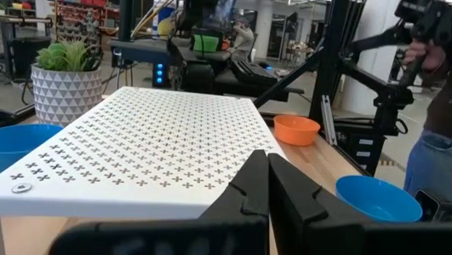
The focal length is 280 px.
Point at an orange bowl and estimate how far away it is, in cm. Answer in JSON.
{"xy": [300, 134], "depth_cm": 68.8}
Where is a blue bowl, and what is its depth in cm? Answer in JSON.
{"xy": [370, 194], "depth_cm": 45.3}
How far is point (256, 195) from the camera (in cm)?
7.0
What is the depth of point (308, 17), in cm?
426.7
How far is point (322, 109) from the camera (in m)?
0.813
